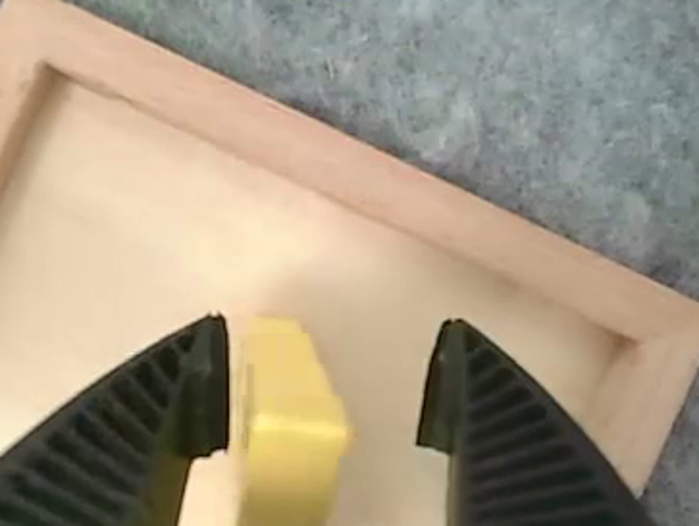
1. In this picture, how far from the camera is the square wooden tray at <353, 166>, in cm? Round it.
14 cm
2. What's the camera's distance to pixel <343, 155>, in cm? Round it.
14 cm
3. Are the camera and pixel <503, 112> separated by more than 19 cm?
no
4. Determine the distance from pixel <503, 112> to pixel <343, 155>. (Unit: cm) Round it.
3 cm
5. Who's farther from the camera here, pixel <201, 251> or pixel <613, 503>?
pixel <201, 251>
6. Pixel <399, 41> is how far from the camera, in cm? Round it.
15 cm
